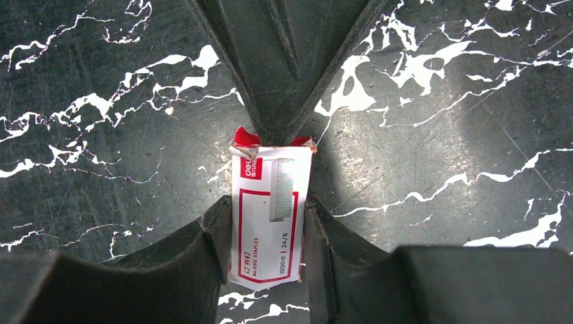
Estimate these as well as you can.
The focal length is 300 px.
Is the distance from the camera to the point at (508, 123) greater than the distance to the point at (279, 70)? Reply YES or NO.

YES.

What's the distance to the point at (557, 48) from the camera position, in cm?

14.4 cm.

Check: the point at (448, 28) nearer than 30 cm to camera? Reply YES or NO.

YES.

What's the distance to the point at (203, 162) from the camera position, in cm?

16.2 cm.

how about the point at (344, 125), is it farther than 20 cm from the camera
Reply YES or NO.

NO.

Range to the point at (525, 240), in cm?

15.2 cm.

